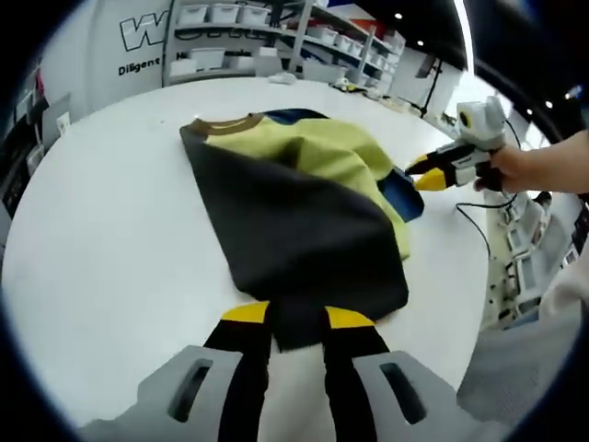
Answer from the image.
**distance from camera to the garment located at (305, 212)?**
~14.5 cm

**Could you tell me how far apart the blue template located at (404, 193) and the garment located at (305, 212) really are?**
~18.8 cm

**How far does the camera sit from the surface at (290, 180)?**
~15.0 cm

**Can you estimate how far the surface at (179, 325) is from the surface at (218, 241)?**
~7.4 cm

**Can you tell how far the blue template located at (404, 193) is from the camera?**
~25.4 cm

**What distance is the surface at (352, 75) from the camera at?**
~276.0 cm

